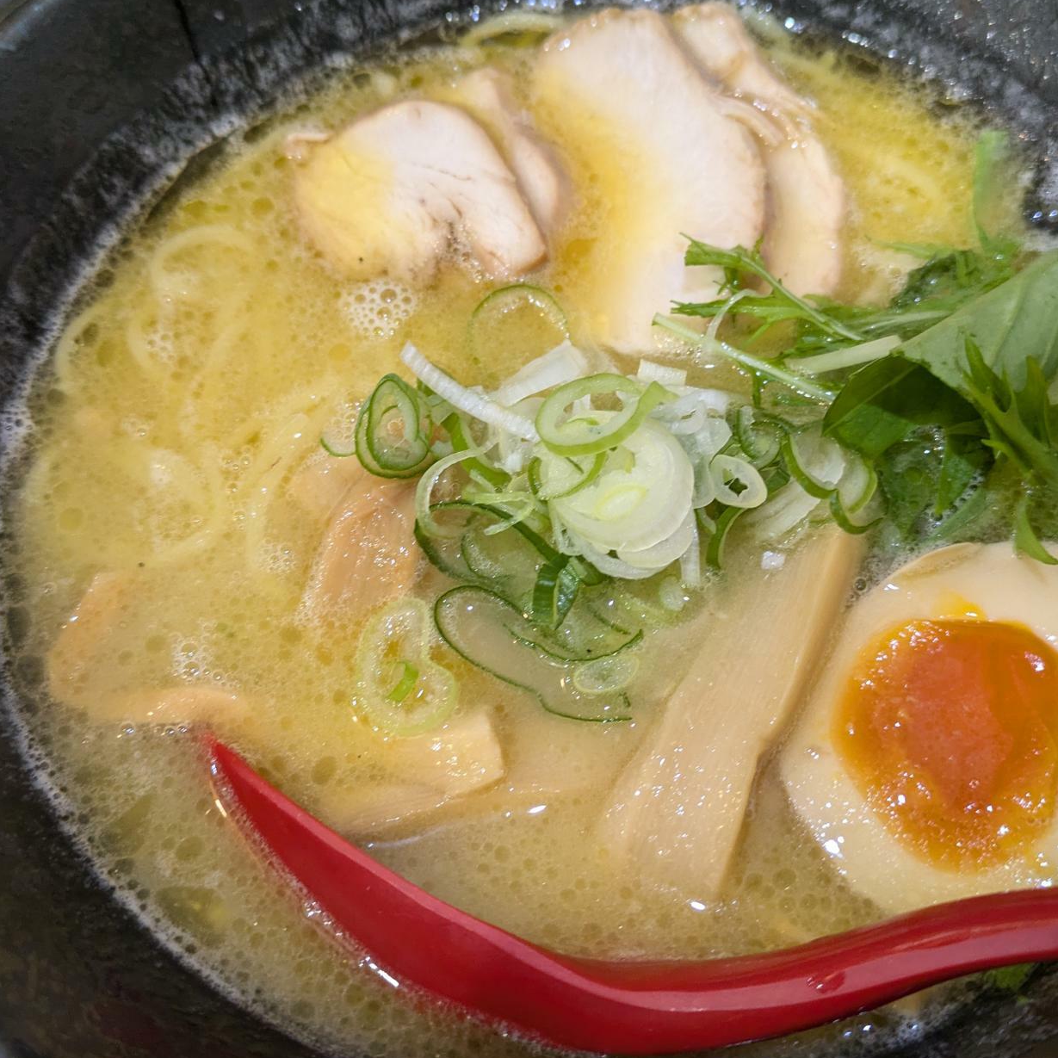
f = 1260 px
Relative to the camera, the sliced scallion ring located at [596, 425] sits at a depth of 15.6 cm.
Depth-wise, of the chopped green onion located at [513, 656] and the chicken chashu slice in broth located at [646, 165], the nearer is the chopped green onion.
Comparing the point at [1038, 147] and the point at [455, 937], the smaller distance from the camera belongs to the point at [455, 937].
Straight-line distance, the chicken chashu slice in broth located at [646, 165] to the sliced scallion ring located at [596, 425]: 5.4 cm.
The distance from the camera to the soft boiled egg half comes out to 14.8 cm.
